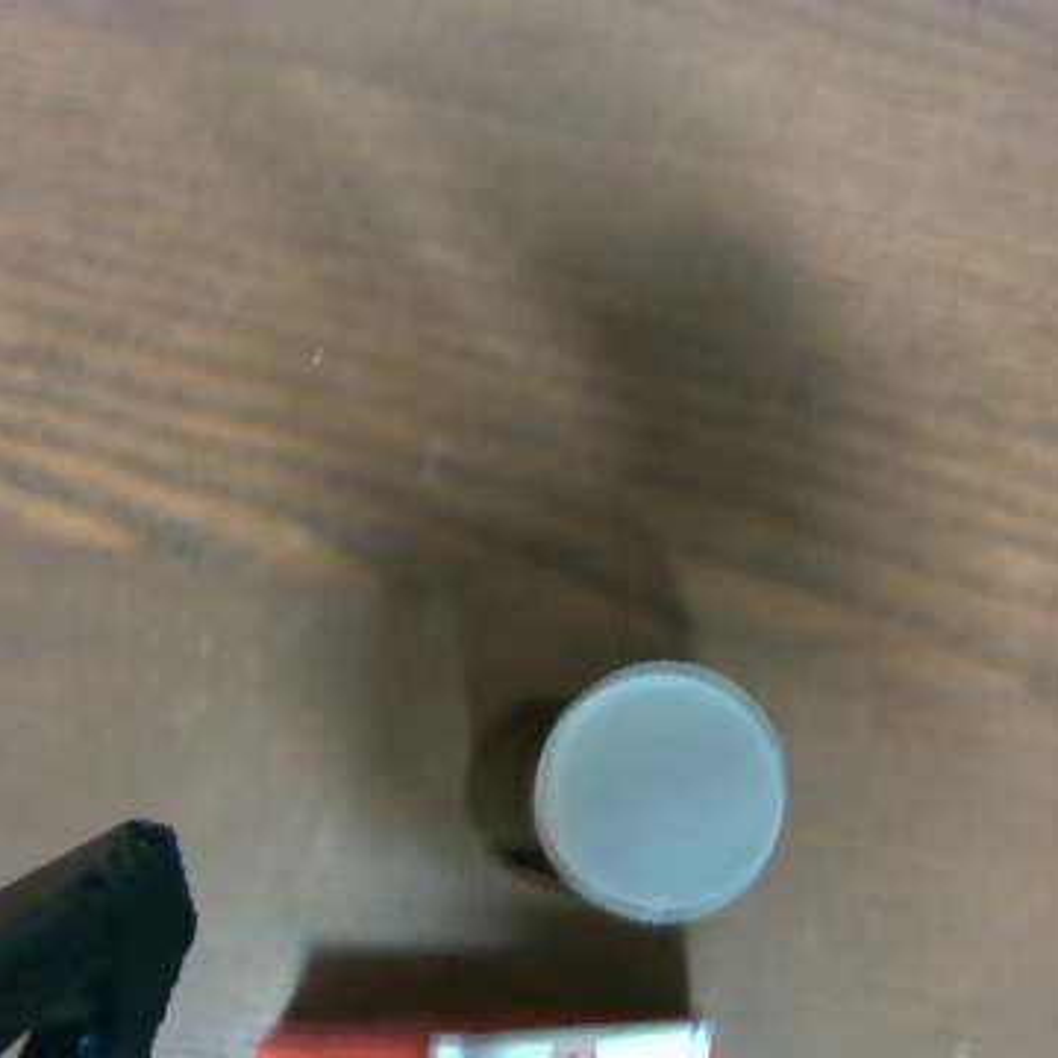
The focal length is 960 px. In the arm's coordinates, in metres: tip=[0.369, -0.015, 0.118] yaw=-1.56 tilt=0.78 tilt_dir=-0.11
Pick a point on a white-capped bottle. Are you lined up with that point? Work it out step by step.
White-capped bottle: pixel (659, 789)
Where the gripper would land if lowered vertically: (582, 864)
Offset right in the picture ≈ 0.009 m
Offset up in the picture ≈ 0.009 m
Picture right, in the arm's axes = (cos(yaw), sin(yaw)) = (cos(-1.56), sin(-1.56)) = (0.011, -1.000)
Picture up, in the arm's axes = (-sin(yaw), cos(yaw)) = (1.000, 0.011)
Move = offset right * picture right + offset up * picture up = 0.009 * (0.011, -1.000) + 0.009 * (1.000, 0.011) = (0.009, -0.009) m
New position = tip + move = (0.369, -0.015) + (0.009, -0.009) = (0.378, -0.024) m
Length of the move = sqrt(0.009^2 + (-0.009)^2) = 0.013 m
Lined up (within 0.02 m)? 0.013 < 0.02, so yes
